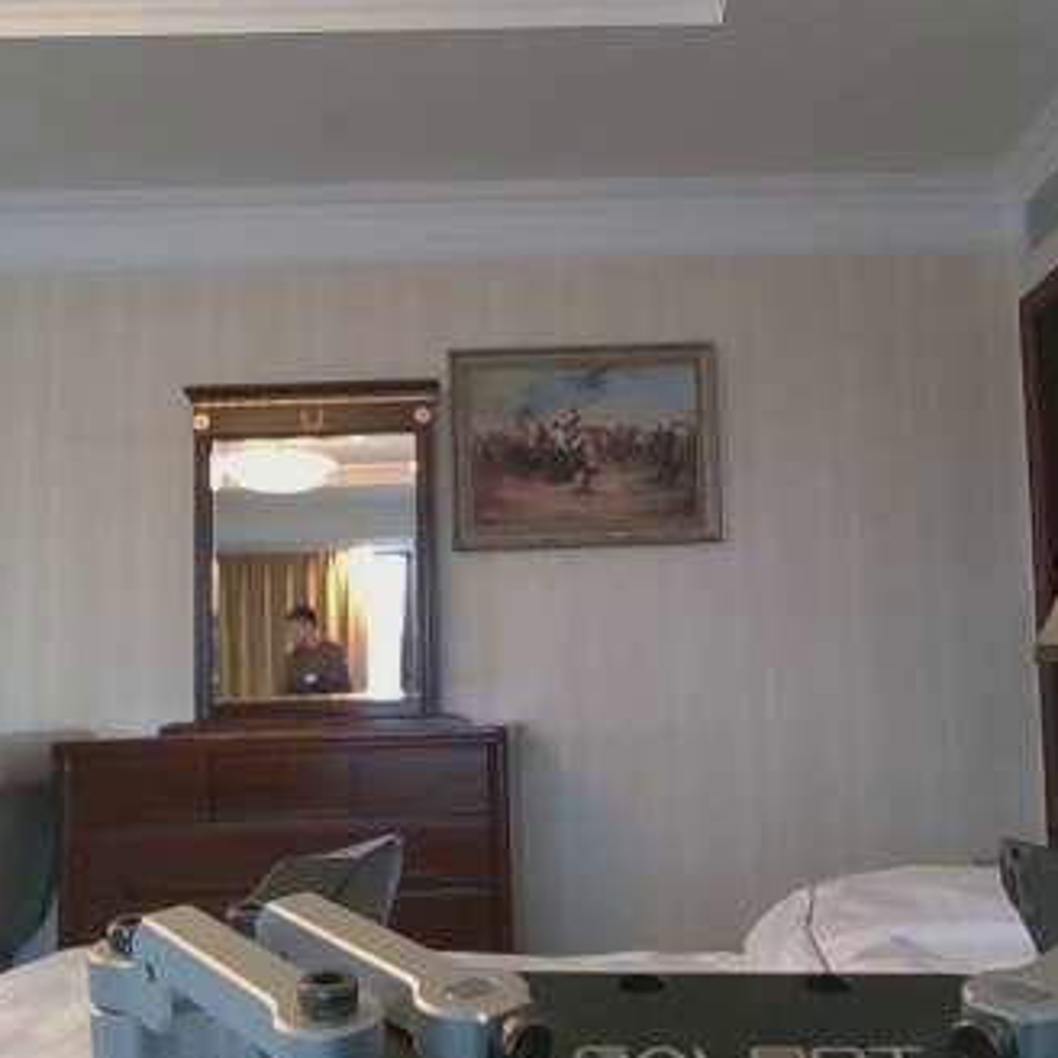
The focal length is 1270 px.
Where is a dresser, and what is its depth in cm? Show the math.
Position in the image: (182, 814)
Edges: (62, 833), (508, 833)
Size in pixels = 508 - 62 = 446 px
True size ~ 112.4 cm
Depth = focal length * true size / size in pixels = 1270 * 112.4 / 446 = 320.1 cm
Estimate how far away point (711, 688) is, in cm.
373.1
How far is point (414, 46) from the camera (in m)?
2.936
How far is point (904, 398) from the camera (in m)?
3.827
